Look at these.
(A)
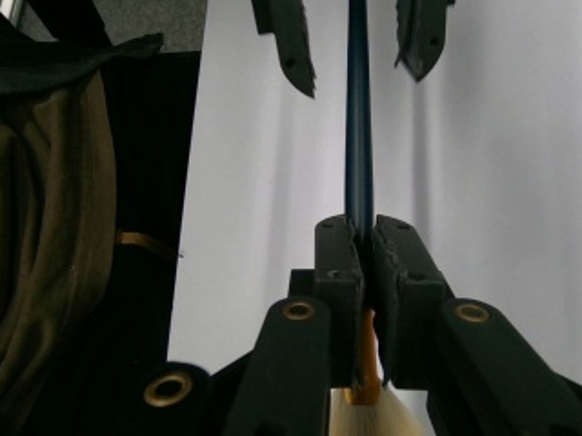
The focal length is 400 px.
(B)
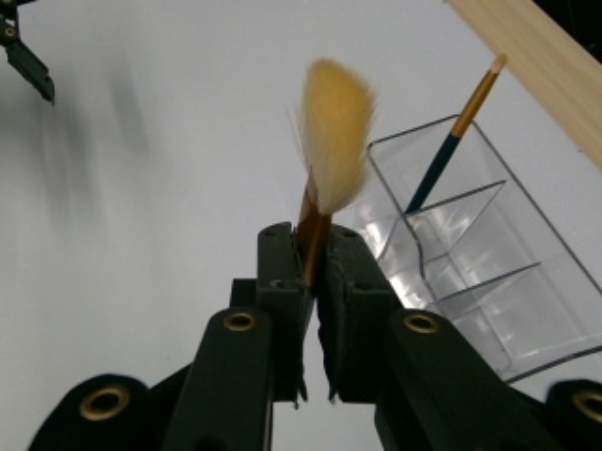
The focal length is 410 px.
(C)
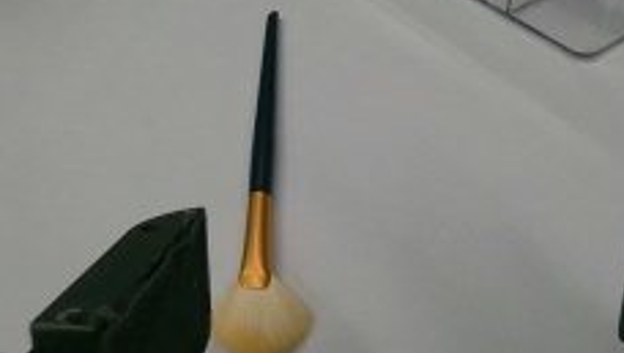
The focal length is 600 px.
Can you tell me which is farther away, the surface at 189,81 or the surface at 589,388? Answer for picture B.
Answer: surface at 189,81
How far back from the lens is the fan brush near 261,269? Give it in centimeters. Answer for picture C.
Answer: 17.2
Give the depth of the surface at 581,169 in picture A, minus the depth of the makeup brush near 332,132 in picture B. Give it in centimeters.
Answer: 10.5
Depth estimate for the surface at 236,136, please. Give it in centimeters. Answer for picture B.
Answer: 35.4
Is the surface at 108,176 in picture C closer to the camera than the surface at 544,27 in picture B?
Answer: yep
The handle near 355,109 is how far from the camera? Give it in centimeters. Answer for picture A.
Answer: 10.7
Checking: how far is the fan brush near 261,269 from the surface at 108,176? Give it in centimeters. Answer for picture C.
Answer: 7.7
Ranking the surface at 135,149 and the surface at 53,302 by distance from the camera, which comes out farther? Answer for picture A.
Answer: surface at 135,149
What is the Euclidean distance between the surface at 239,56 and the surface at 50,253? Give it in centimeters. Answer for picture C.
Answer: 11.2
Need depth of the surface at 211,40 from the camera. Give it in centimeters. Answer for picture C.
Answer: 27.0
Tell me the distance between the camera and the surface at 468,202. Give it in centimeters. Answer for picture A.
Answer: 19.1
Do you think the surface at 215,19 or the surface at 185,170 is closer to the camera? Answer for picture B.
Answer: surface at 185,170
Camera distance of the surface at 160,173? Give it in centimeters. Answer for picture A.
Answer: 34.8
